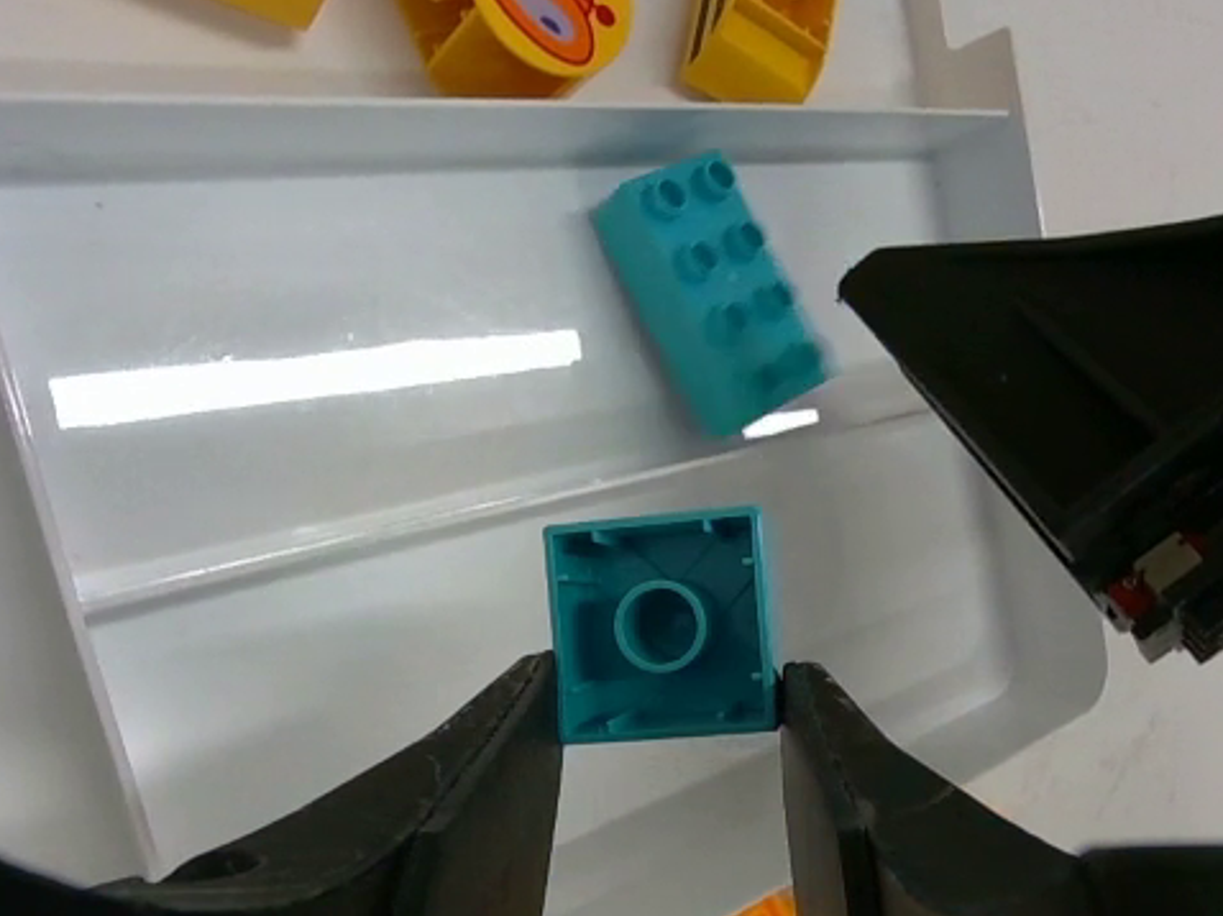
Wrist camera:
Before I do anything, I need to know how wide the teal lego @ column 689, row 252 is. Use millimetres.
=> approximately 38 millimetres
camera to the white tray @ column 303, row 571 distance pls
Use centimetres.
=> approximately 20.8 centimetres
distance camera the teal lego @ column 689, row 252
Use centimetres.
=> approximately 23.8 centimetres
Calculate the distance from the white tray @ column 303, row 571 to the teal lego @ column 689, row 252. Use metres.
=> approximately 0.114 metres
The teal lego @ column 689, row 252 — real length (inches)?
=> approximately 2.4 inches
